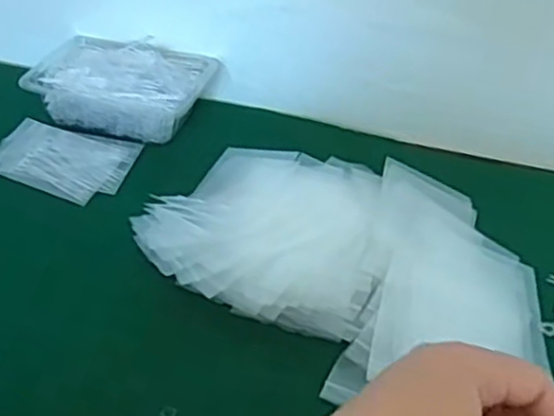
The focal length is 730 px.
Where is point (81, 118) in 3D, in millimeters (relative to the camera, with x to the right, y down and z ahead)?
(-195, -89, 707)

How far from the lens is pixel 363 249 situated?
0.568 meters

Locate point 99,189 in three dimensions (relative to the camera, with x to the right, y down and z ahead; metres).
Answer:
(-0.160, -0.016, 0.648)

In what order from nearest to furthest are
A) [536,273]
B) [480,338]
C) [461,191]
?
[480,338] → [536,273] → [461,191]

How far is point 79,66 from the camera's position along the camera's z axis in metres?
0.711

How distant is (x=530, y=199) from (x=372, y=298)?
0.745ft

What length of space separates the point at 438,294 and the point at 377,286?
42 mm

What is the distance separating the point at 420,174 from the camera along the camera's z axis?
68.4cm

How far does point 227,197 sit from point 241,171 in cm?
3.6

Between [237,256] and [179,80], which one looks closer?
[237,256]

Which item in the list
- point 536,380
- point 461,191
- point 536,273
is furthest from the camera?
point 461,191

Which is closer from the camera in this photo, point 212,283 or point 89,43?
point 212,283

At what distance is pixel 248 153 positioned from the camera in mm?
660

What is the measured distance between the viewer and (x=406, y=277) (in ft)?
1.822

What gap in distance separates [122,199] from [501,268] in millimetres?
313

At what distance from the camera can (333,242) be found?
1.870ft

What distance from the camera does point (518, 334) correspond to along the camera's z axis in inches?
21.77

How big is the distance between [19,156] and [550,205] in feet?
1.572

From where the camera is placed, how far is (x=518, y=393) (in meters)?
0.345

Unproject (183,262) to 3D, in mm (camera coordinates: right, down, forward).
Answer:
(-71, 41, 557)

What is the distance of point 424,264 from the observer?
1.858 ft

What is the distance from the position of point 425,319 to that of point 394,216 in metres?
0.095

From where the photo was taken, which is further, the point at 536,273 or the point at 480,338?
the point at 536,273
